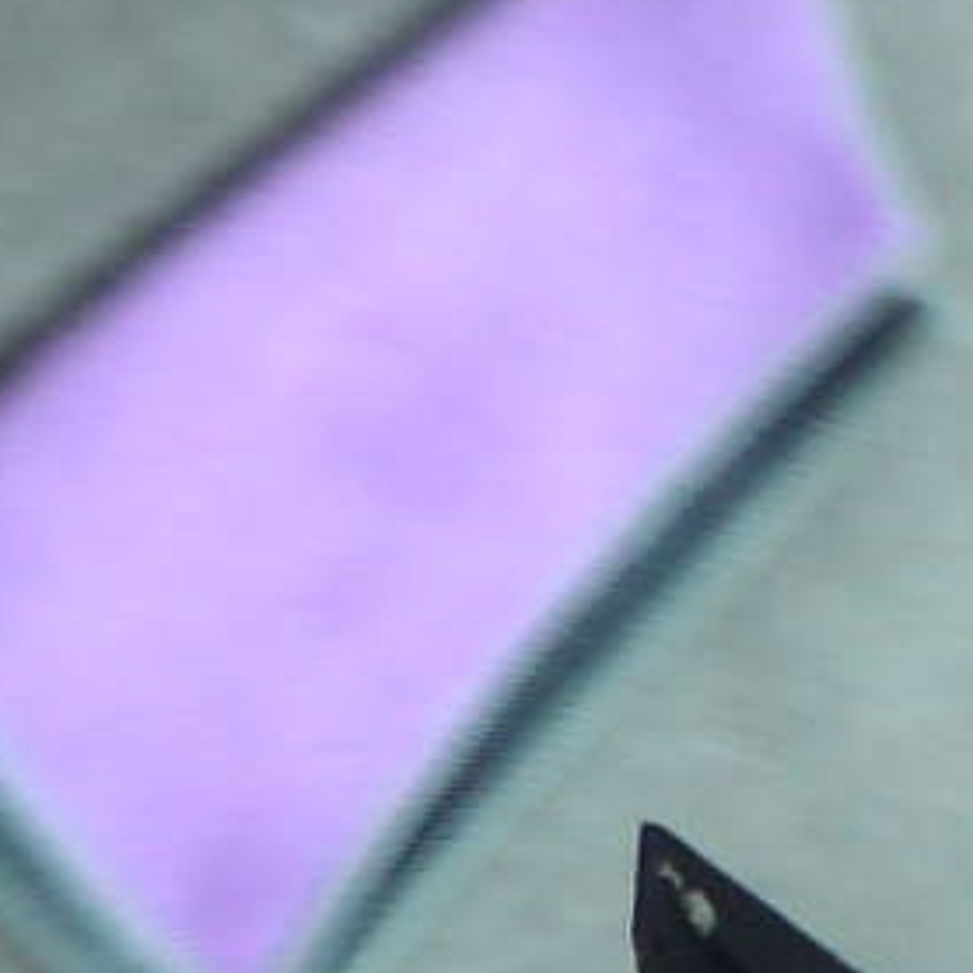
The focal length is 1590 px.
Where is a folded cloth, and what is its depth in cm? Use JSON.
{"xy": [365, 509], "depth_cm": 29.0}
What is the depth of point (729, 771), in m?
0.346
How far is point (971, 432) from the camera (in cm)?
39.3
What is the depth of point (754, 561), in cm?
35.5
